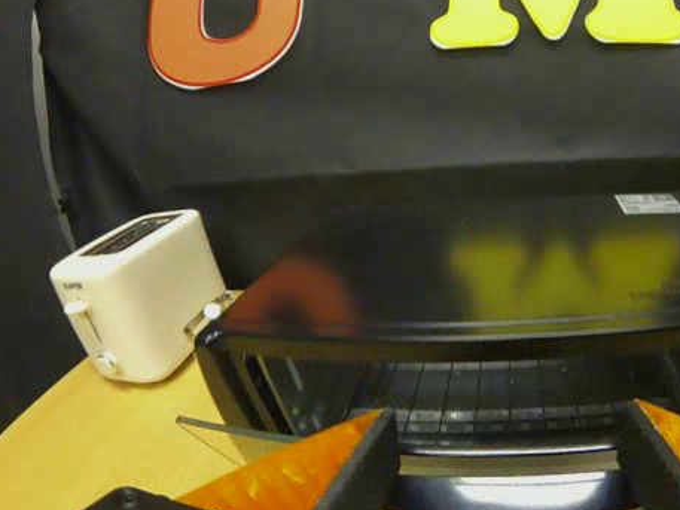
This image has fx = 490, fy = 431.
<question>Okay, point (320, 125) versus point (555, 36): which one's closer to the camera?</question>
<answer>In the depth comparison of point (320, 125) and point (555, 36), the closer one is point (555, 36).</answer>
<question>Measure the straight-line distance from point (555, 36) to point (216, 211). Use cm.</question>
<answer>Going straight from point (555, 36) to point (216, 211) covers 49.9 centimetres.</answer>
<question>How long would a straight line from point (320, 125) to point (533, 24) be in cm?</question>
<answer>Measured in 3D, the distance from point (320, 125) to point (533, 24) is 28.3 centimetres.</answer>
<question>Find the distance between point (533, 24) and the camera. Use cm.</question>
<answer>The range from the camera to point (533, 24) is 44.3 centimetres.</answer>
<question>Looking at this photo, is point (216, 211) farther from the camera than point (244, 338)?</question>
<answer>yes</answer>
<question>From this vantage point, how far off is point (676, 460) in cm?</question>
<answer>The distance between the lens and point (676, 460) is 8.7 centimetres.</answer>
<question>Tell me if point (674, 23) is nearer to the camera than 20 centimetres.</question>
<answer>no</answer>
